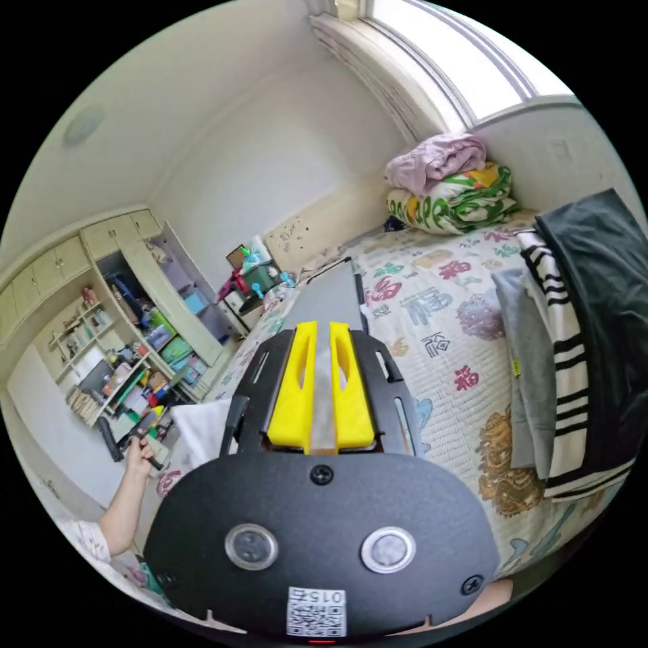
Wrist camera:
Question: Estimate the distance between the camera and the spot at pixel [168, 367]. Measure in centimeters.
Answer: 456

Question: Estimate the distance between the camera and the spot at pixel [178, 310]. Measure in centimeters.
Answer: 523

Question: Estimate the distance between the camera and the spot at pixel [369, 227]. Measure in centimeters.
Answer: 453

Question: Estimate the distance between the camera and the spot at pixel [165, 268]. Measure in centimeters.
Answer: 529

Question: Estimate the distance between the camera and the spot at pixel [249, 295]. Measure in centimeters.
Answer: 534

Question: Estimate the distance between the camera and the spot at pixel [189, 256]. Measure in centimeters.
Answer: 539

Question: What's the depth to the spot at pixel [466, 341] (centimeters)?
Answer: 84

